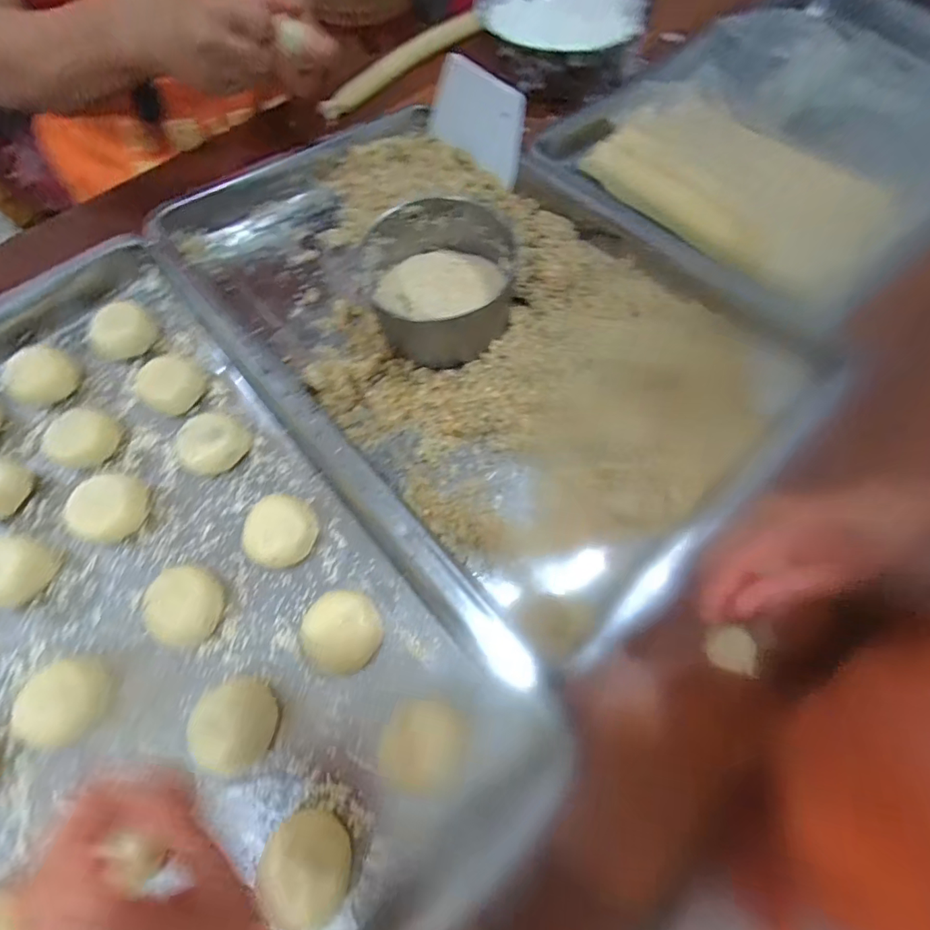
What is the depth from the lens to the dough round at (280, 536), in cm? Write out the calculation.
Opposite edges: (242, 531), (320, 531)
Physical size across the line of sight: about 5.9 cm
Size in pixels = 320 - 242 = 78 px
Focal length: about 470 px
Depth = focal length * physical size / size in pixels = 470 * 5.9 / 78 = 35.6 cm
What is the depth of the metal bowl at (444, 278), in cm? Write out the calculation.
Opposite edges: (438, 196), (438, 369)
Physical size across the line of sight: about 16.0 cm
Size in pixels = 369 - 196 = 173 px
Depth = focal length * physical size / size in pixels = 470 * 16.0 / 173 = 43.5 cm
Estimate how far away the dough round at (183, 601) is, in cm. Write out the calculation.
Opposite edges: (183, 565), (183, 648)
Physical size across the line of sight: about 5.9 cm
Size in pixels = 648 - 565 = 83 px
Depth = focal length * physical size / size in pixels = 470 * 5.9 / 83 = 33.4 cm
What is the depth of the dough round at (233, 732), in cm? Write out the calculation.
Opposite edges: (233, 676), (233, 777)
Physical size across the line of sight: about 6.3 cm
Size in pixels = 777 - 676 = 101 px
Depth = focal length * physical size / size in pixels = 470 * 6.3 / 101 = 29.3 cm
